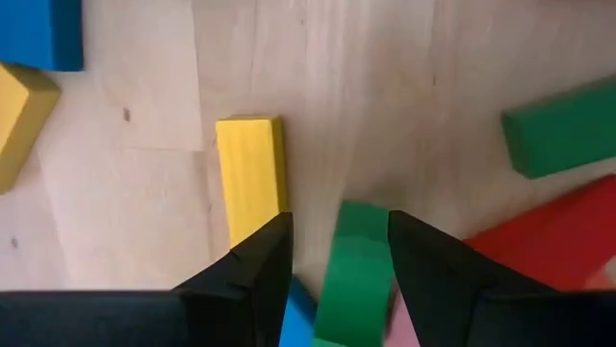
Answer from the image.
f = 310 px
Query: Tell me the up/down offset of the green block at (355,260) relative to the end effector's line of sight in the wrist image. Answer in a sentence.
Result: For the arm to point straight at the green block at (355,260), its up/down shift in the gripper's own frame is 15 mm down.
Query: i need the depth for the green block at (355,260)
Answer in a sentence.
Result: As far as I can tell, the green block at (355,260) is 119 mm from the camera.
